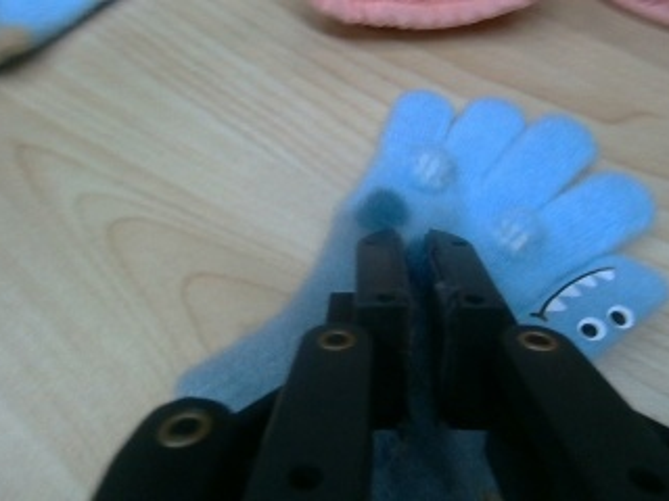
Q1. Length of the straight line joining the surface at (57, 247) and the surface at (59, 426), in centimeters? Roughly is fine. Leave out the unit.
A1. 5

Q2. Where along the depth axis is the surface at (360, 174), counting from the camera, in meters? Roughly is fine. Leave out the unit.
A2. 0.13

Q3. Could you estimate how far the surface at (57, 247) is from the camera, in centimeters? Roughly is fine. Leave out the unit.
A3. 13

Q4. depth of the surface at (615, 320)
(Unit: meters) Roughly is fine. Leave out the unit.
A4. 0.11

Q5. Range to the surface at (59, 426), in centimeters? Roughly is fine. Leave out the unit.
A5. 11

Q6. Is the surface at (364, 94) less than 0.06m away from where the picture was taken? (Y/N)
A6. N

